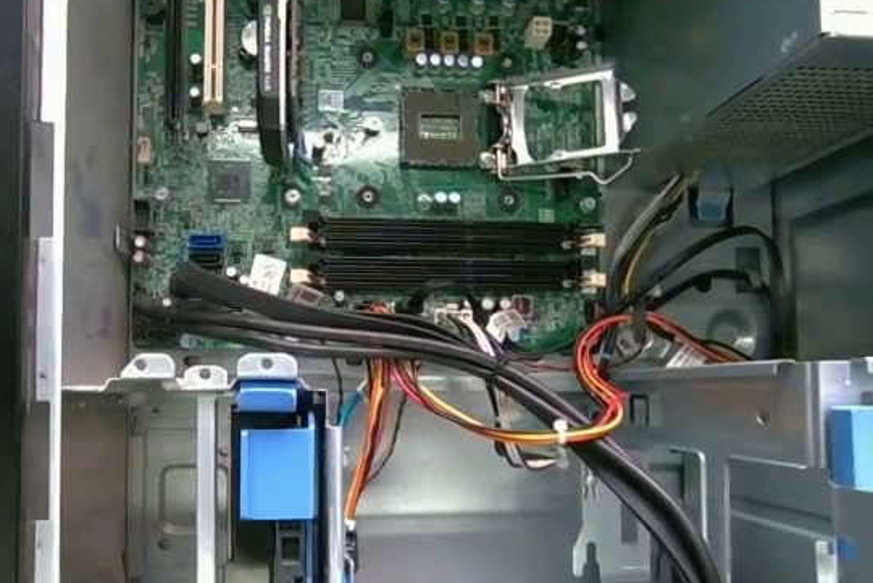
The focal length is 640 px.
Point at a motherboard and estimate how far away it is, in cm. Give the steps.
Location: (326, 139)
Edge pixels: (136, 150), (586, 164)
Apparent size = sqrt((586 - 136)^2 + (164 - 150)^2) = 450 px
Real size: about 23.3 cm
Distance = focal length * real size / apparent size = 640 * 23.3 / 450 = 33.1 cm
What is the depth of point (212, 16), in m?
0.318
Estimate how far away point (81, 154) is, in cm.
26.0
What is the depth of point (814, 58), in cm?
21.7
